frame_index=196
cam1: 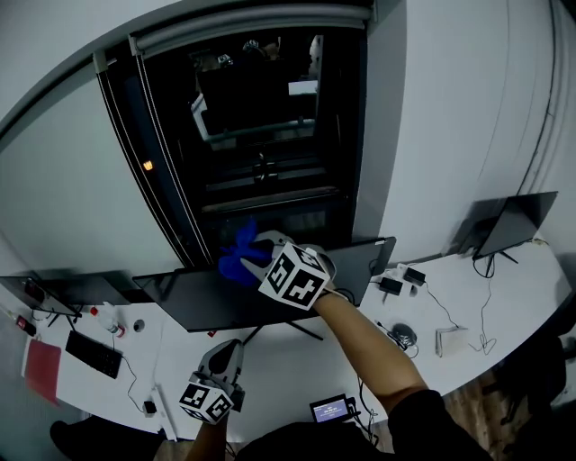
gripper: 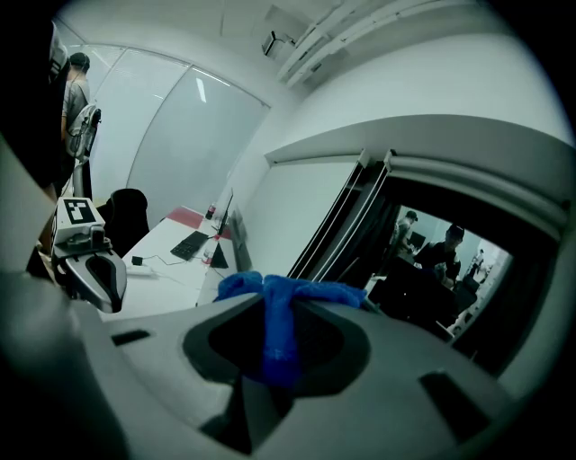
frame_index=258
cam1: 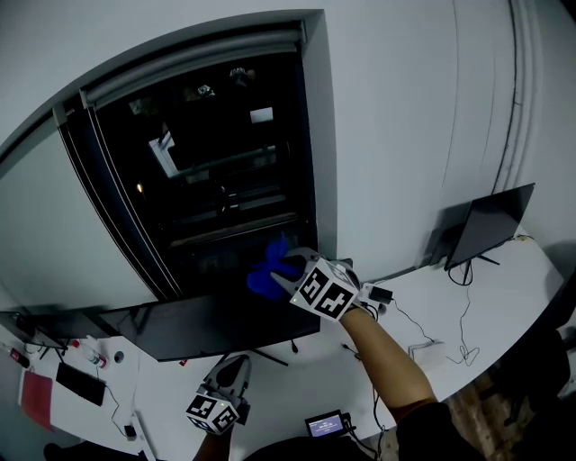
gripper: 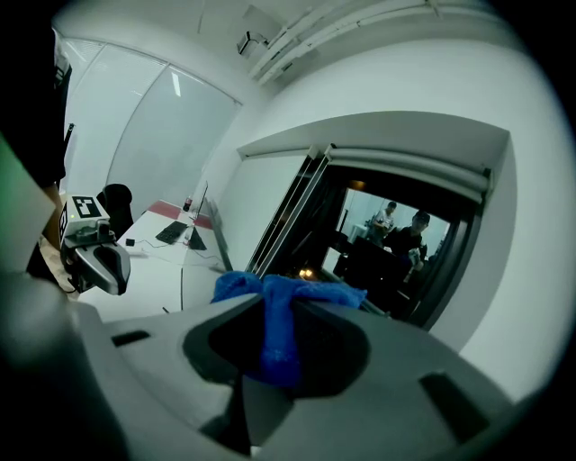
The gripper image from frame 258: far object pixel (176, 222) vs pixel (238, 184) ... Pixel (238, 184)
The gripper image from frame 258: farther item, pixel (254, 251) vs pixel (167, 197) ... Pixel (167, 197)
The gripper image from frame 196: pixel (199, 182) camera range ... 57 inches
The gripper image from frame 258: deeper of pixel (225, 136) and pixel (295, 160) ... Pixel (225, 136)
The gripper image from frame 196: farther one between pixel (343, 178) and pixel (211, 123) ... Pixel (211, 123)
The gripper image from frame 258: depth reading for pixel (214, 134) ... 56 inches
